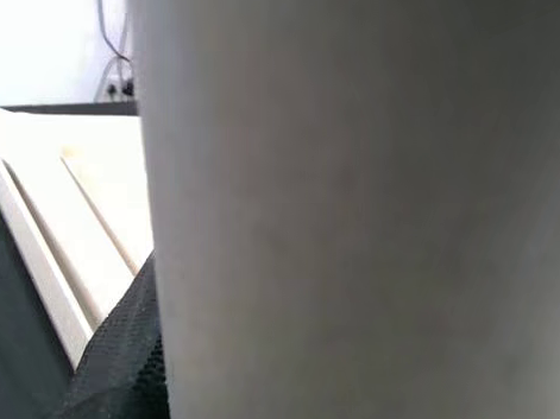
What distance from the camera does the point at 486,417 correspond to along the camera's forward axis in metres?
0.063

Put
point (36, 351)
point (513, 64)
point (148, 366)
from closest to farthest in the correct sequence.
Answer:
1. point (513, 64)
2. point (148, 366)
3. point (36, 351)

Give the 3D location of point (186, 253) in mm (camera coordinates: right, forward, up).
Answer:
(-12, 61, -5)

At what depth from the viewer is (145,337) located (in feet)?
0.225

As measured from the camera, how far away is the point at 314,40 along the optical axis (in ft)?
0.152

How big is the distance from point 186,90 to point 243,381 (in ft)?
0.124

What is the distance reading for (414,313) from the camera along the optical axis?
0.056 m

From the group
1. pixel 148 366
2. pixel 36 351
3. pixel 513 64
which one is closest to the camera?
pixel 513 64

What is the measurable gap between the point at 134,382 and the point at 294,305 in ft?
0.081

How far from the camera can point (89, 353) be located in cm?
6.8

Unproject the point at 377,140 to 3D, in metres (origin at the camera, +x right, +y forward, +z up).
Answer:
(0.010, 0.049, 0.007)

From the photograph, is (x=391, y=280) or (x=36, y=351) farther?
(x=36, y=351)

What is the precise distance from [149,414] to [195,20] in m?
0.051

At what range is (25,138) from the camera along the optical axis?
0.334 m

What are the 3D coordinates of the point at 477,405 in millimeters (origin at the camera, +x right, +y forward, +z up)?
(24, 62, -24)

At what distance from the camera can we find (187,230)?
59 mm

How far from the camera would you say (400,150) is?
0.049 metres

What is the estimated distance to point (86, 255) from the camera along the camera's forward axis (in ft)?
0.882

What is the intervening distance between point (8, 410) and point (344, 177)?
0.809 ft

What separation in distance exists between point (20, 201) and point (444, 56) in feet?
0.980

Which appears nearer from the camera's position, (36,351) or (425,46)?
(425,46)

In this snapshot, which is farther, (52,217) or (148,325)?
(52,217)

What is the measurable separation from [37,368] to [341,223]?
253mm
